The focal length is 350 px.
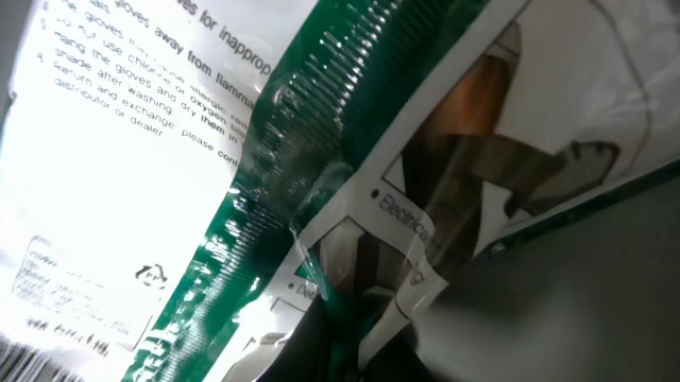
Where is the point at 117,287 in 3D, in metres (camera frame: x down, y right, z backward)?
(0.025, -0.059, -0.090)

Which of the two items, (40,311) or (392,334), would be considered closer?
(392,334)

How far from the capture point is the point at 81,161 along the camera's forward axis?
0.078 metres

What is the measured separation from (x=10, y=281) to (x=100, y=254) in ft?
0.086

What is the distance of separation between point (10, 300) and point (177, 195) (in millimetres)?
58

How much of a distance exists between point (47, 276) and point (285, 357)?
2.84 inches

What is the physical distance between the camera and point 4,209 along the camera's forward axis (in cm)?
8.2

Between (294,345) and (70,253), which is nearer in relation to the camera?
(294,345)

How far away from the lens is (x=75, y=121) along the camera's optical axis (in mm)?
75

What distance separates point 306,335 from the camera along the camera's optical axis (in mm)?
69

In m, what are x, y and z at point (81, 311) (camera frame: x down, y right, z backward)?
(0.033, -0.071, -0.093)

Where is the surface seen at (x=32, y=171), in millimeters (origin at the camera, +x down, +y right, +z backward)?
(-5, -72, -79)

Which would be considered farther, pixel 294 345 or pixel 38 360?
pixel 38 360

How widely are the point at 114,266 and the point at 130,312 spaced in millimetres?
14

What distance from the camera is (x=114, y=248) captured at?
0.086m

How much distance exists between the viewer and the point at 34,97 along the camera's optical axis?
7.3 cm

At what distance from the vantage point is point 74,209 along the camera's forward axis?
0.082 m

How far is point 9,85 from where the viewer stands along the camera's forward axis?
7.3cm

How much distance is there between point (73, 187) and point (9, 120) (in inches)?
0.73

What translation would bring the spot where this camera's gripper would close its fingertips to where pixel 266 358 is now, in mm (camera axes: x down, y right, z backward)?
(12, -20, 2)

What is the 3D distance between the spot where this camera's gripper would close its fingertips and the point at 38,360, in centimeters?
8.6

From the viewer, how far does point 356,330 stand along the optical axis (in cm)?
7.9
